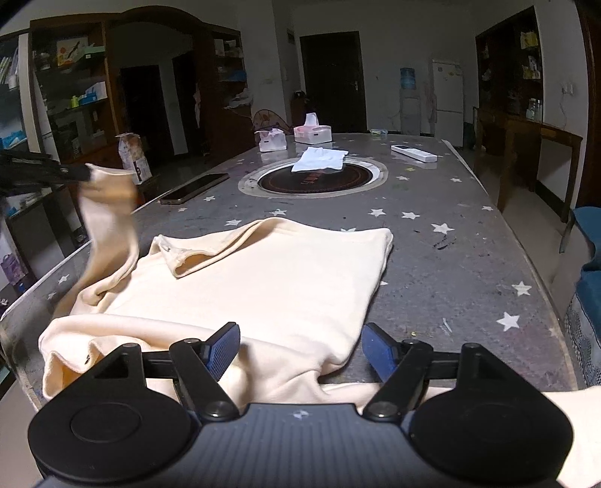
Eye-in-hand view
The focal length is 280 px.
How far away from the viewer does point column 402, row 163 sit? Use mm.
591
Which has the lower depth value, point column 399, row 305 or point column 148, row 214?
point column 399, row 305
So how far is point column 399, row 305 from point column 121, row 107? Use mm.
2785
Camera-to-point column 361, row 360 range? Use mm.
175
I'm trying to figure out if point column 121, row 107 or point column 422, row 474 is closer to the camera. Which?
point column 422, row 474
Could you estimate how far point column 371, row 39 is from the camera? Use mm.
3453
